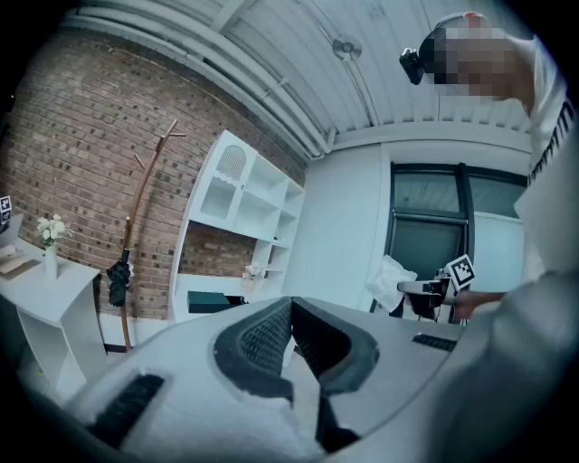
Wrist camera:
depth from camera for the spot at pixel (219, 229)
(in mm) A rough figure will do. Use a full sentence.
The z-distance from the camera to the spot at pixel (219, 229) is 1144 mm.
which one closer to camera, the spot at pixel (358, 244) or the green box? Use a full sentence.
Between the spot at pixel (358, 244) and the green box, the lens is nearest to the green box.
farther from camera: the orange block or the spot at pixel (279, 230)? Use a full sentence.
I'd need a view that shows the orange block, and this one doesn't.
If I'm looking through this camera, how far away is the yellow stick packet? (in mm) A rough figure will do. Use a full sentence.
The camera can't see the yellow stick packet from here.
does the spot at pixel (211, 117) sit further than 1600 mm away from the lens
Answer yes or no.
no
